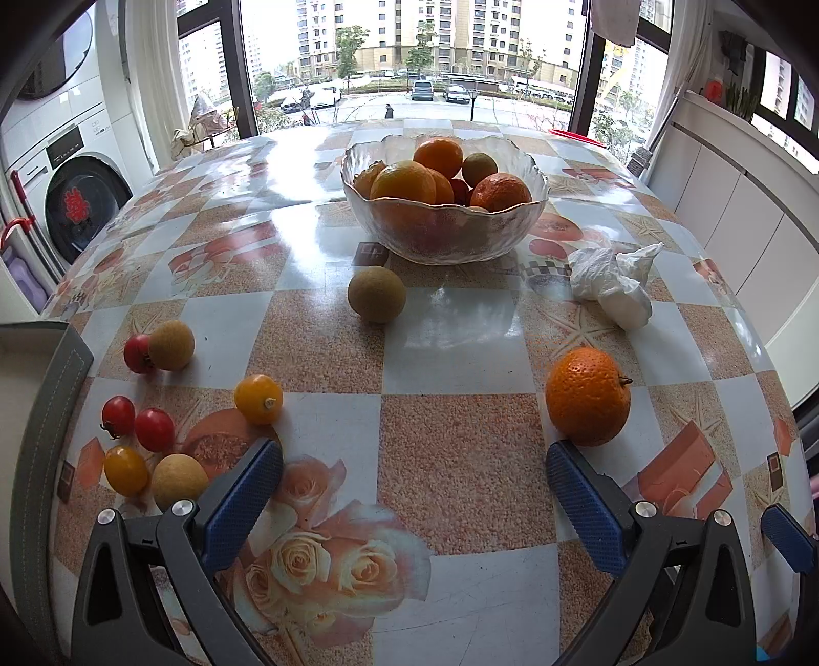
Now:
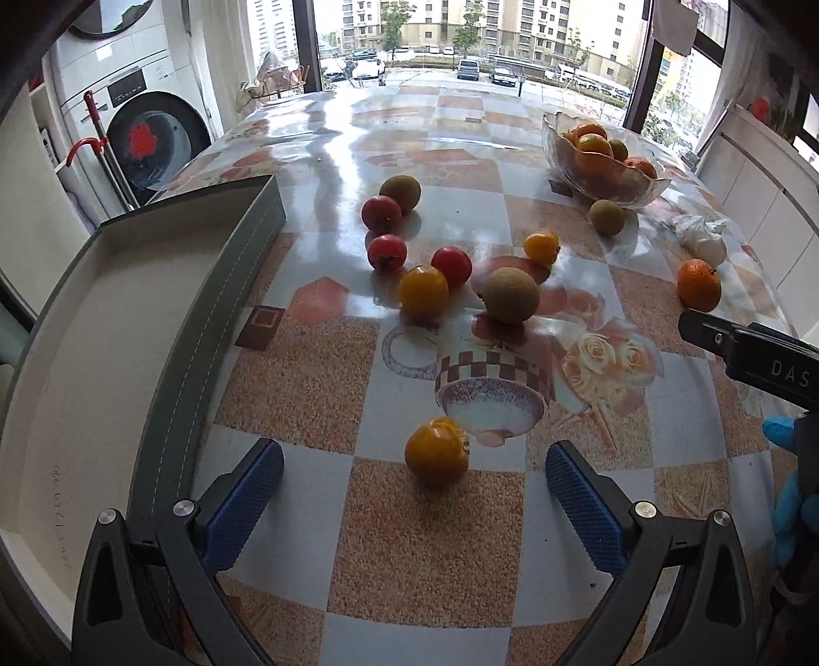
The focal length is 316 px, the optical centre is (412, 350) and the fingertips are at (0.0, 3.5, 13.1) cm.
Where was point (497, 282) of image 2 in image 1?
[161, 476]
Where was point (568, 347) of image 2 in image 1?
[260, 552]
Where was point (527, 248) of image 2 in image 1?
[238, 400]
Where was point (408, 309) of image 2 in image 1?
[119, 490]
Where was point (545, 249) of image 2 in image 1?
[253, 404]
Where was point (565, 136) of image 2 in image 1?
[354, 185]
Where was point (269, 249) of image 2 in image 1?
[77, 394]
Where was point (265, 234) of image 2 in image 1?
[70, 382]
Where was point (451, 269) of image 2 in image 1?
[150, 442]
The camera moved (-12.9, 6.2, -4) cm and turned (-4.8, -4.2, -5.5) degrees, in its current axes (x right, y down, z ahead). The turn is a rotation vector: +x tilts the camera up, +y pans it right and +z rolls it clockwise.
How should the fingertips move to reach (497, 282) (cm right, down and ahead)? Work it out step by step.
Same point in image 1: (161, 476)
Lens distortion: too large to triangulate
Estimated depth ≈ 13.2 cm
Right of the camera ≈ 3.7 cm
Down from the camera ≈ -3.0 cm
Offset = (right, down, depth) - fingertips = (3.7, -3.0, 13.2) - (0.0, 3.5, 13.1) = (3.7, -6.5, 0.1) cm
Between the fingers? no
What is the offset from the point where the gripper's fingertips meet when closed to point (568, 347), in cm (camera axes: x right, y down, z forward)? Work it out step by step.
Same point in image 1: (260, 552)
Lens distortion: too large to triangulate
Estimated depth ≈ 13.8 cm
Right of the camera ≈ 7.5 cm
Down from the camera ≈ -0.2 cm
Offset = (right, down, depth) - fingertips = (7.5, -0.2, 13.8) - (0.0, 3.5, 13.1) = (7.5, -3.7, 0.7) cm
Between the fingers? no
